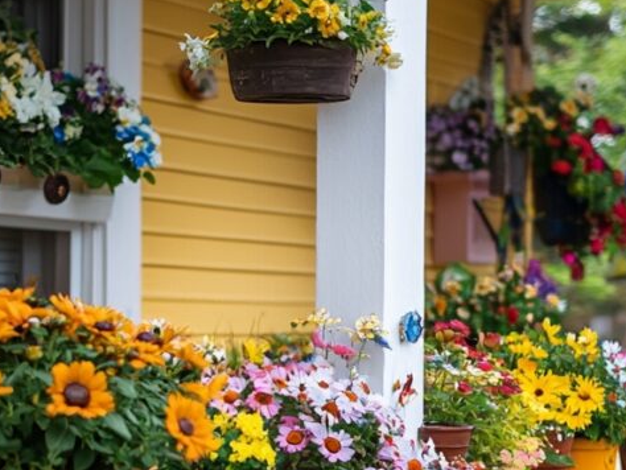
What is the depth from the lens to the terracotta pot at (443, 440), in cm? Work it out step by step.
Opposite edges: (419, 431), (472, 434)
Real size across the view ≈ 10.2 cm
Apparent size = √((472 - 419)² + (434 - 431)²) = 53 px
Focal length ≈ 1450 px
Depth = focal length · real size / apparent size = 1450 · 10.2 / 53 = 279.1 cm
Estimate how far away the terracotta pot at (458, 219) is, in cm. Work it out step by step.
Opposite edges: (462, 171), (462, 264)
Real size across the view ≈ 35.7 cm
Apparent size = 264 - 171 = 93 px
Depth = focal length · real size / apparent size = 1450 · 35.7 / 93 = 556.6 cm
